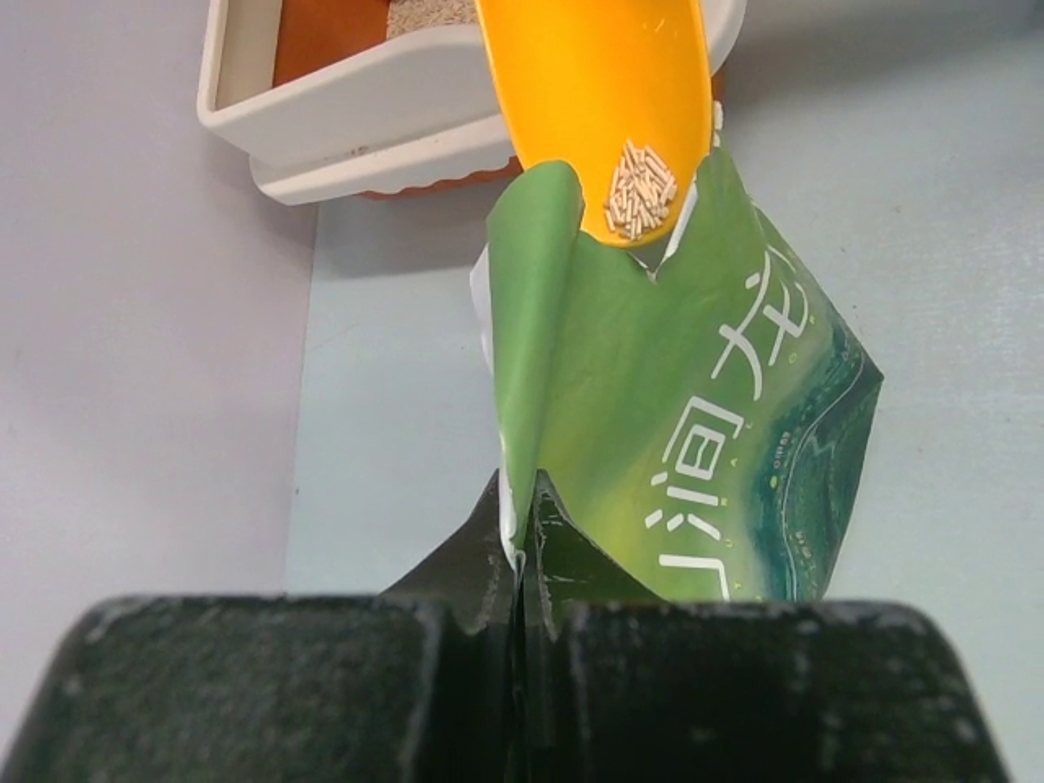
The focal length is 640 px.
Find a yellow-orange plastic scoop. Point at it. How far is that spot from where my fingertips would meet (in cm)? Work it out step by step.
Where the fingertips would meet: at (519, 472), depth ≈ 14.9 cm
Yellow-orange plastic scoop: at (592, 74), depth ≈ 18.2 cm
Forward = object depth - fingertip depth = 18.2 - 14.9 = 3.3 cm
Right of the fingertips ≈ 2.1 cm
Down from the fingertips ≈ -11.0 cm
Total distance = sqrt(forward^2 + right^2 + down^2) = sqrt(3.3^2 + 2.1^2 + (-11.0)^2) = 11.7 cm
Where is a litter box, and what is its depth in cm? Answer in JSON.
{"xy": [338, 110], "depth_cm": 39.7}
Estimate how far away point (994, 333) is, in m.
0.322
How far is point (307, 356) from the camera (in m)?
0.601
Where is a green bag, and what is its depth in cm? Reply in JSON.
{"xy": [690, 400], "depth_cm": 18.7}
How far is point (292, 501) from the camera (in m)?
0.587
